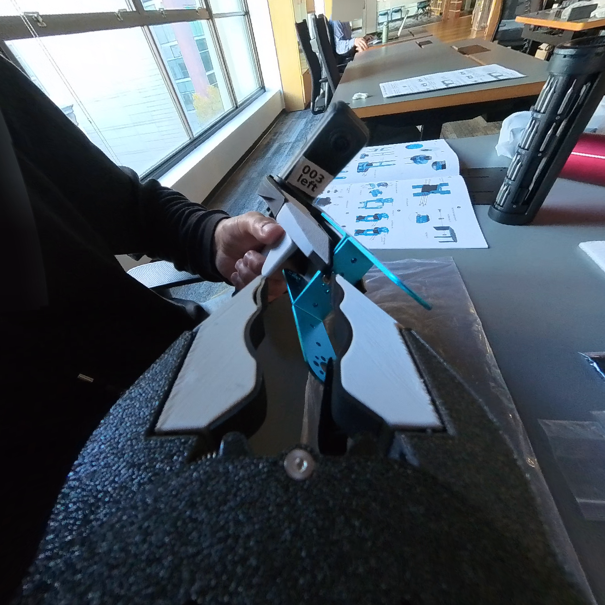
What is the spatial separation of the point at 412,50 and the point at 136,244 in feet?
6.916

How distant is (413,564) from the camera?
0.040m

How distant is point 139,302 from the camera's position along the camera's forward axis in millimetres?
309

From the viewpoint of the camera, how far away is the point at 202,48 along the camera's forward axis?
8.754 ft

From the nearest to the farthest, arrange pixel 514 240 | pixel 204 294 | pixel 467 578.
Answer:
pixel 467 578 → pixel 514 240 → pixel 204 294

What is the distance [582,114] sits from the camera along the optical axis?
0.261m

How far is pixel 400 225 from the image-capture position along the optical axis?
0.399 meters

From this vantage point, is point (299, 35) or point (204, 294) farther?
point (299, 35)

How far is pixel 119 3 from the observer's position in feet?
5.819

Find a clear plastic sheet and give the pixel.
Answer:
(442,327)

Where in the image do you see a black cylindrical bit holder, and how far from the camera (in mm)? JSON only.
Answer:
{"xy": [543, 147], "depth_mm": 290}

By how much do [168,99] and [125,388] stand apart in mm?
2904

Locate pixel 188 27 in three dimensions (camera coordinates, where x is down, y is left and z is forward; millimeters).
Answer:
(-2664, 1106, 2457)

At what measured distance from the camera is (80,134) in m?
0.293

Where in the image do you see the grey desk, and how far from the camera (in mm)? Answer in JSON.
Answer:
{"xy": [523, 294], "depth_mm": 278}

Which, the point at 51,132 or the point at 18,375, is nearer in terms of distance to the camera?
the point at 18,375

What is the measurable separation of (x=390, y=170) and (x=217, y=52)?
3.688 meters

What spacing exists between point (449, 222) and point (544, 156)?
0.117m

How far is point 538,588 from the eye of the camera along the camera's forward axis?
1.48 inches

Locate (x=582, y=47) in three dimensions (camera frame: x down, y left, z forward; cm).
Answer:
(-23.4, -25.7, 23.3)
